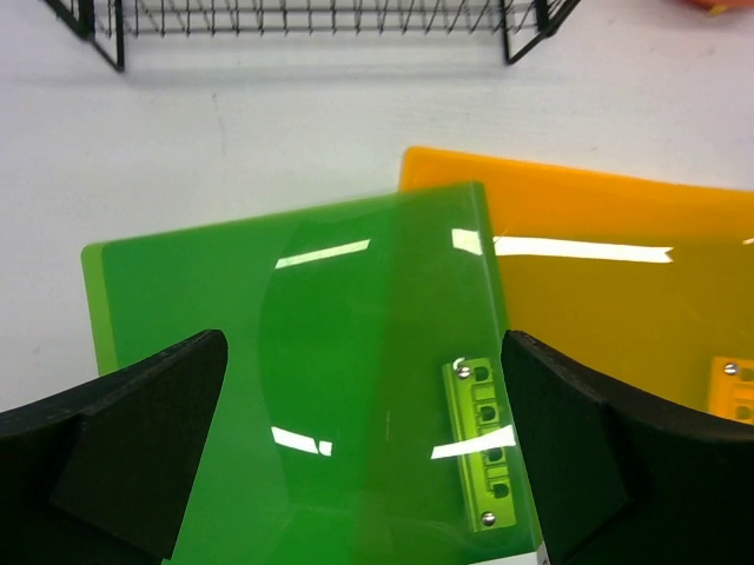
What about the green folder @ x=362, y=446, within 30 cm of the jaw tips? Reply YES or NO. YES
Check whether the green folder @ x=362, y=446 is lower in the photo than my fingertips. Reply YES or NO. YES
